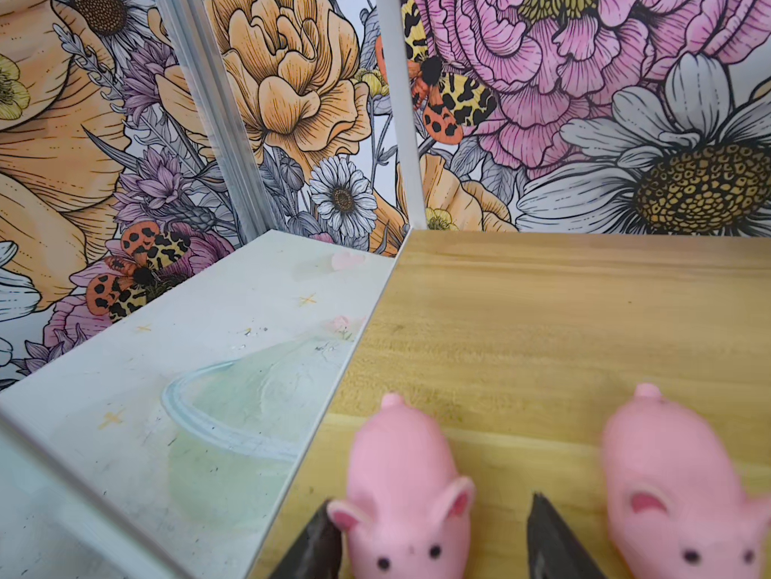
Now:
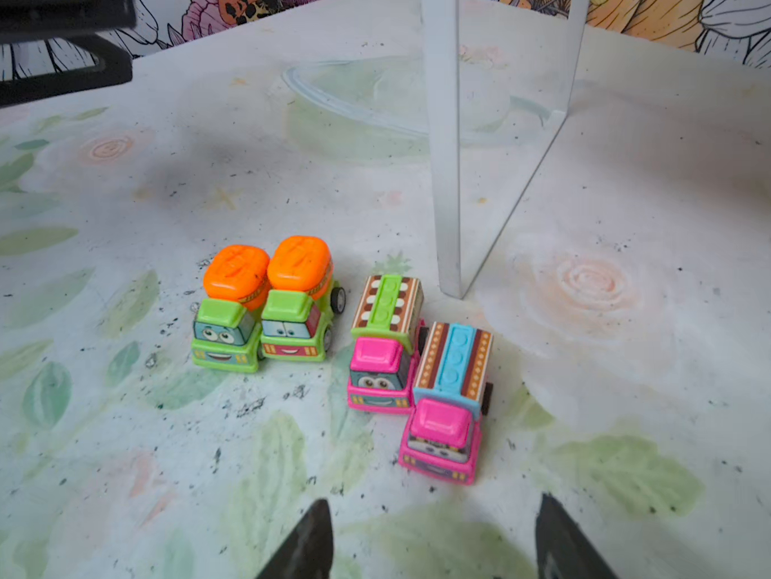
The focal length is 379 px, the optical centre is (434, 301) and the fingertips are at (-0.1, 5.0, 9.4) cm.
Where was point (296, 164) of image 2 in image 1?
[181, 550]
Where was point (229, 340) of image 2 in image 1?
out of view
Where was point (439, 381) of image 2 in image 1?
out of view
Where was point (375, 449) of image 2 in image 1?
out of view
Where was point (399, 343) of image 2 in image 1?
out of view
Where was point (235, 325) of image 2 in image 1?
out of view
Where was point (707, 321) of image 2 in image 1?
out of view
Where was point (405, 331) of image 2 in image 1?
out of view
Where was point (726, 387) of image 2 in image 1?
out of view
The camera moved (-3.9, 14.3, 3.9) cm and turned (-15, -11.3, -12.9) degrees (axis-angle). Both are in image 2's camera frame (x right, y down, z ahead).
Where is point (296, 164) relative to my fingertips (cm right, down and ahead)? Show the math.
In image 1: (181, 550)
Lens distortion: small, but non-square pixels can throw off triangulation
Estimated depth ~ 28.4 cm
Right of the camera ~ -10.4 cm
Down from the camera ~ -9.6 cm
Offset = (right, down, depth) - fingertips = (-10.4, -9.6, 28.4) - (-0.1, 5.0, 9.4) = (-10.3, -14.6, 19.0) cm
Between the fingers? no
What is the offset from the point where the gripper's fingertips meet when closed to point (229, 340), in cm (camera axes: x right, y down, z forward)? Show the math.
In image 1: out of view, so can't triangulate
Estimated depth ~ 16.5 cm
Right of the camera = (x - centre x) * depth / focal length = (229 - 434) * 16.5 / 379 = -8.9 cm
Down from the camera = (y - centre y) * depth / focal length = (340 - 301) * 16.5 / 379 = 1.7 cm
Offset = (right, down, depth) - fingertips = (-8.9, 1.7, 16.5) - (-0.1, 5.0, 9.4) = (-8.8, -3.3, 7.1) cm
Between the fingers? no
